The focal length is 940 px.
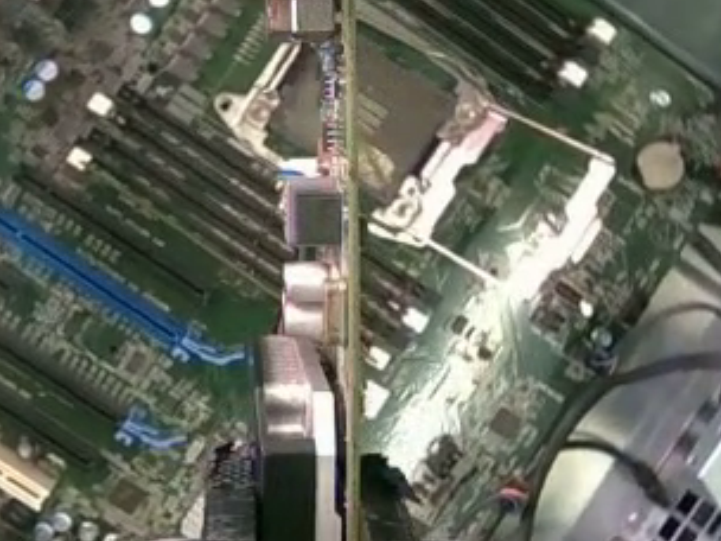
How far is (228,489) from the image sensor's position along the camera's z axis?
0.14 metres

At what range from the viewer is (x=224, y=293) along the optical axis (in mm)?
373

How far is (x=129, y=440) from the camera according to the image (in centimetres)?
36.3

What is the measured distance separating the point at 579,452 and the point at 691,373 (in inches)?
2.26

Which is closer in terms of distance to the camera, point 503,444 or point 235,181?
point 235,181

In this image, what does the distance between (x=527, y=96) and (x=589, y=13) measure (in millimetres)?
42

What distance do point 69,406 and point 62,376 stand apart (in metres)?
0.01

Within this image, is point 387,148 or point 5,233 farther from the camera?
point 387,148

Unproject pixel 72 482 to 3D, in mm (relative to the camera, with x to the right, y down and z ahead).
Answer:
(-116, 86, 372)

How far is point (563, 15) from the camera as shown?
379mm

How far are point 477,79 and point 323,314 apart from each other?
0.24 meters

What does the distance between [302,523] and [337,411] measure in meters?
0.02

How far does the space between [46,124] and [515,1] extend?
194 millimetres

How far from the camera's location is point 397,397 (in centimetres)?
38.8

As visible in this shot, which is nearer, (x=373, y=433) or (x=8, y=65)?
(x=8, y=65)

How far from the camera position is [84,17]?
1.166 ft

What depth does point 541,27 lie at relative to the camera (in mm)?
379

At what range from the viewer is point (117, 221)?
364mm

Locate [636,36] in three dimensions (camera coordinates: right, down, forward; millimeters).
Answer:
(112, -96, 387)

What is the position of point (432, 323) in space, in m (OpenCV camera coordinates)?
(0.028, 0.021, 0.386)

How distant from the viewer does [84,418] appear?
37.1cm
